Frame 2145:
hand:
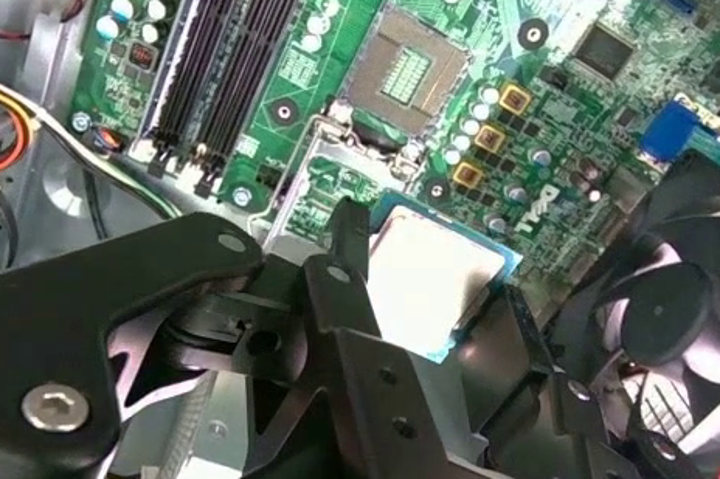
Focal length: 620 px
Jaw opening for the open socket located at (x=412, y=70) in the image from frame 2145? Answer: 40mm
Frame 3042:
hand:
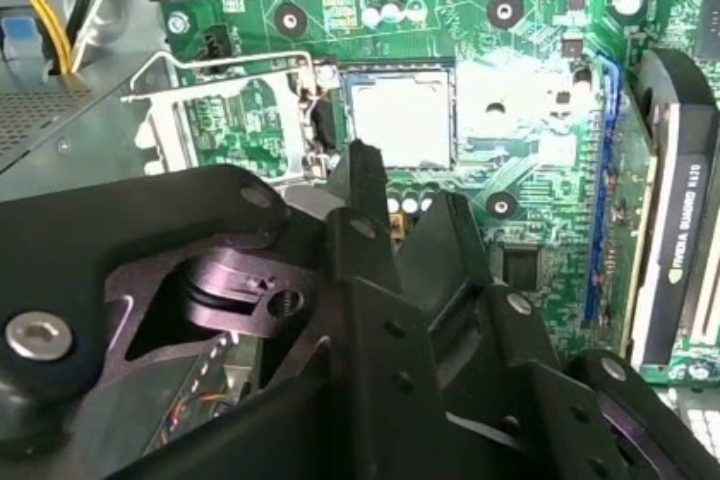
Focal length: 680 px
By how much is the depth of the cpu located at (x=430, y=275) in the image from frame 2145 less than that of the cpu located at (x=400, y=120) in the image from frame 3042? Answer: 101mm
